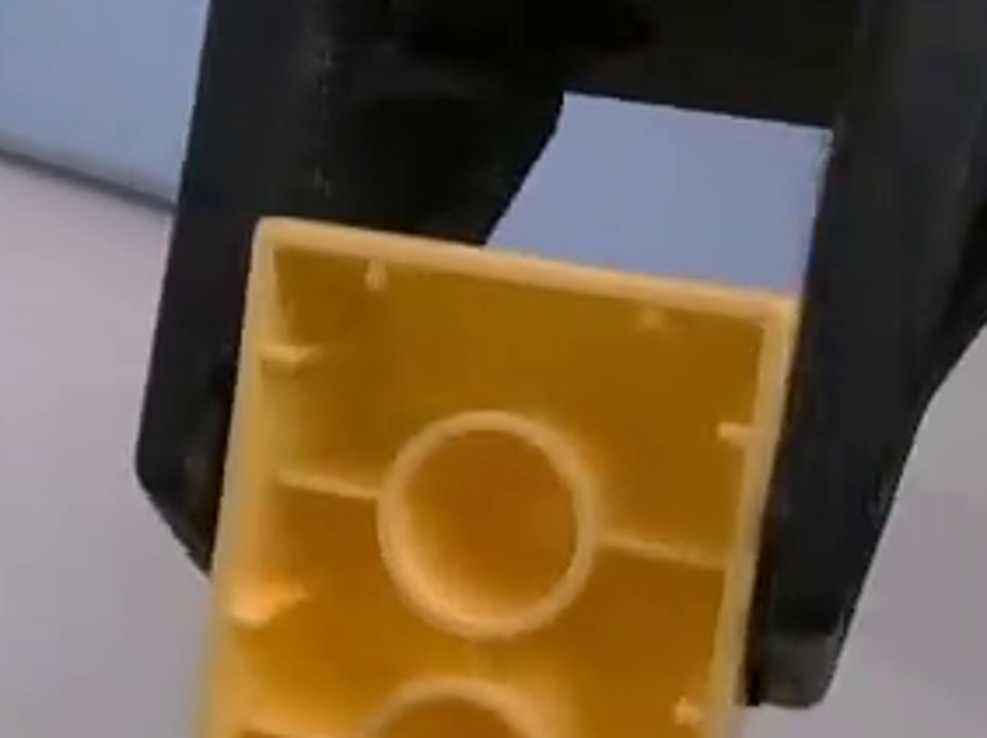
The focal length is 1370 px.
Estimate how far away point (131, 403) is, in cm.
42.0
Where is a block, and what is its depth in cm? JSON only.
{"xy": [467, 659], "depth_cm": 8.2}
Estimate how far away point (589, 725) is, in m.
0.080
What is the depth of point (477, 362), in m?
0.079
